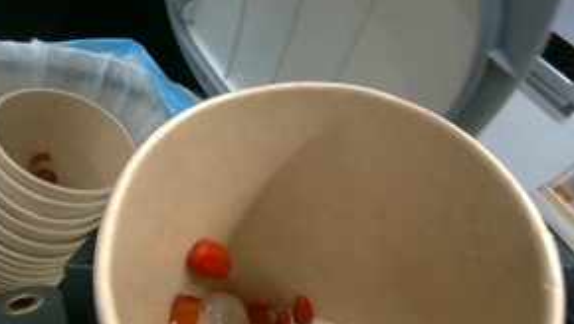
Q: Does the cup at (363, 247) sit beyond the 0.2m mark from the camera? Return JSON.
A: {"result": false}
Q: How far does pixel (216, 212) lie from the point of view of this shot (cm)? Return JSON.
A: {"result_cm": 10.9}
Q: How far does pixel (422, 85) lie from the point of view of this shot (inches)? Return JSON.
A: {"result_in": 6.6}
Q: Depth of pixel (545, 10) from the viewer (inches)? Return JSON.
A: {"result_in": 5.1}
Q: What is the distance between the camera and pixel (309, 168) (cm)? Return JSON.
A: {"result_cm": 11.3}
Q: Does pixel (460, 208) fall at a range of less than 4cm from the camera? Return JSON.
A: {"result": false}
